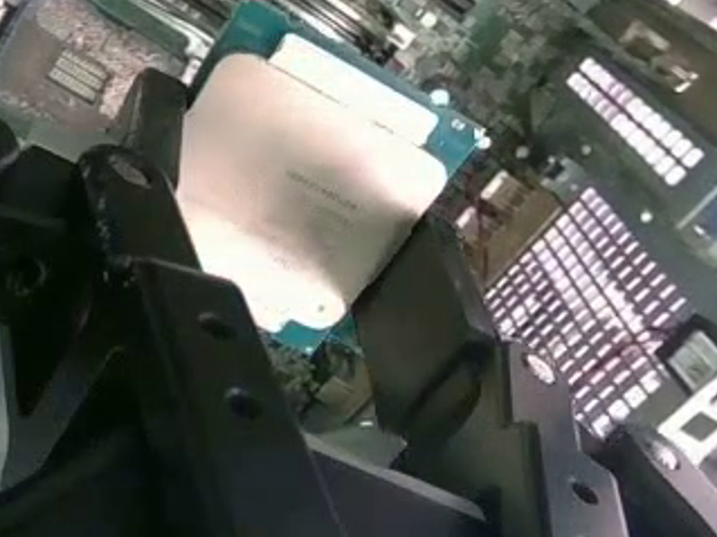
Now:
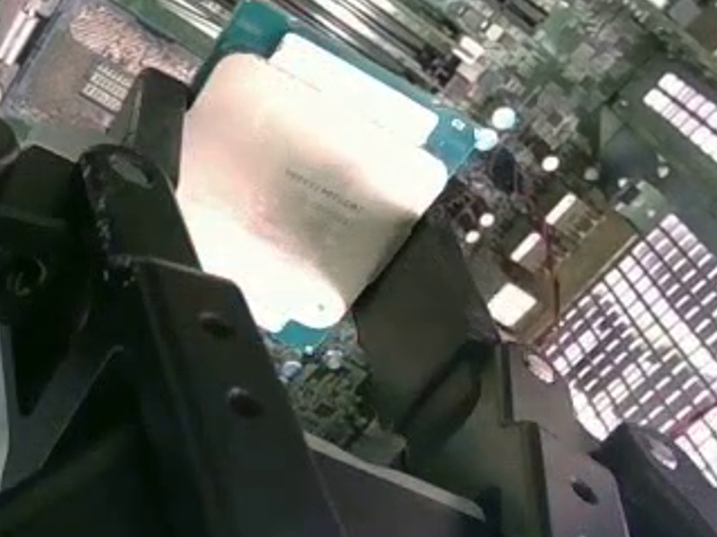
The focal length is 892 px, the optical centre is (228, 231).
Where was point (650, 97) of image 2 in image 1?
[572, 80]
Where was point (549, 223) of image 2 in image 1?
[484, 198]
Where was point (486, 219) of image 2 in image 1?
hidden
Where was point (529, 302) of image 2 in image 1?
hidden
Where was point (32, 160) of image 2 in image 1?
on the gripper
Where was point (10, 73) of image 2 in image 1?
out of view
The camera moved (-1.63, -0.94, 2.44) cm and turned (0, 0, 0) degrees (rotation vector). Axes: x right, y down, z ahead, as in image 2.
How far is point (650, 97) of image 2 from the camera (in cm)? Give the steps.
Same point in image 1: (572, 80)
Lens distortion: small
Corrected for the turn = (572, 80) rotated by (0, 0, 0) degrees = (572, 80)
Shift in x = 572 - 650 = -78 px
Pixels from centre = 572 - 228 = 344 px
Depth = (focal length * move right - pixels from centre * move ahead) / shift = (892 * (-1.63) - 344 * 2.44) / (-78) = (-1453.96 - 839.36) / (-78) = -2293.32 / (-78) = 29.4 cm
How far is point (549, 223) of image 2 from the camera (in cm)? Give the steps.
Same point in image 1: (484, 198)
Lens distortion: small
Corrected for the turn = (484, 198) rotated by (0, 0, 0) degrees = (484, 198)
Shift in x = 484 - 549 = -65 px
Pixels from centre = 484 - 228 = 256 px
Depth = (focal length * move right - pixels from centre * move ahead) / shift = (892 * (-1.63) - 256 * 2.44) / (-65) = (-1453.96 - 624.64) / (-65) = -2078.6 / (-65) = 32.0 cm
